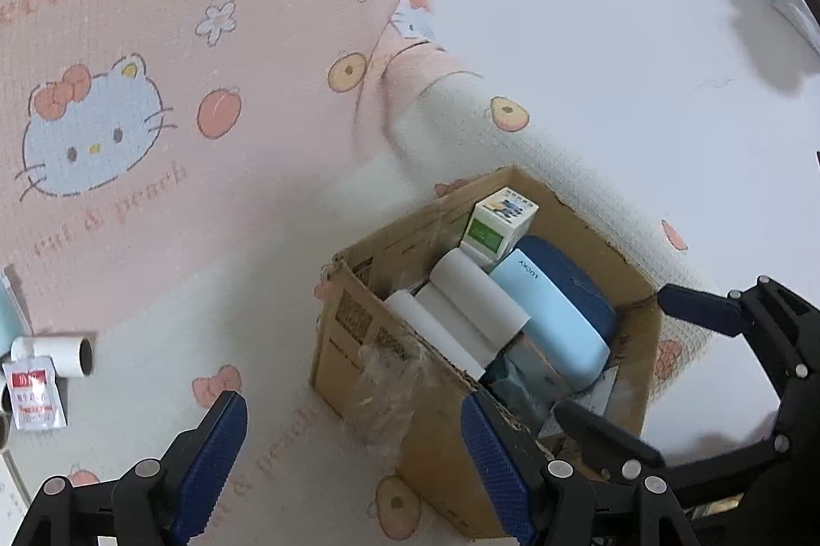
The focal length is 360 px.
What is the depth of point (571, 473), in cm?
6.8
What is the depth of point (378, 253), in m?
0.26
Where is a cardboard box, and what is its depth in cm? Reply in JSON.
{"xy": [400, 255], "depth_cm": 28.2}
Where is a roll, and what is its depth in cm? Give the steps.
Location: (459, 279)
Opposite edges: (462, 312), (494, 281)
Size in pixels = sqrt((494 - 462)^2 + (312 - 281)^2) = 45 px
Physical size ≈ 4.2 cm
Distance = focal length * physical size / size in pixels = 360 * 4.2 / 45 = 33.6 cm
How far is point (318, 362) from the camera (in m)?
0.32
